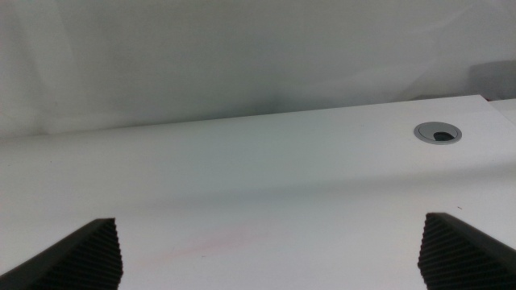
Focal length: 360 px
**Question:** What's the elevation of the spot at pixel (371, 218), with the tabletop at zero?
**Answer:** Its height is 0 millimeters.

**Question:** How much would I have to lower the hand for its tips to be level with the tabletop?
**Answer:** I'd estimate 167 millimeters.

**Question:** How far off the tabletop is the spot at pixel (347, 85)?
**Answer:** It's 21 millimeters up.

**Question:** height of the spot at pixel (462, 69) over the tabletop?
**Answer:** Its height is 22 millimeters.

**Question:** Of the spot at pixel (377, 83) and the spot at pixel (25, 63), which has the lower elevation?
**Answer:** It's the spot at pixel (377, 83).

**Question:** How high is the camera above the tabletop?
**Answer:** The camera is at 256 millimeters.

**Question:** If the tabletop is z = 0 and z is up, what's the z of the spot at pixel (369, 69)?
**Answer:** It's 43 millimeters up.

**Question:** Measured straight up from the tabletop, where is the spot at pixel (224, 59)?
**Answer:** Its height is 89 millimeters.

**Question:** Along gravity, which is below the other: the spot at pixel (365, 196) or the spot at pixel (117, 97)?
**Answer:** The spot at pixel (365, 196) is lower.

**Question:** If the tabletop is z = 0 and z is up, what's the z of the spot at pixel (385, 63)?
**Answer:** It's 49 millimeters up.

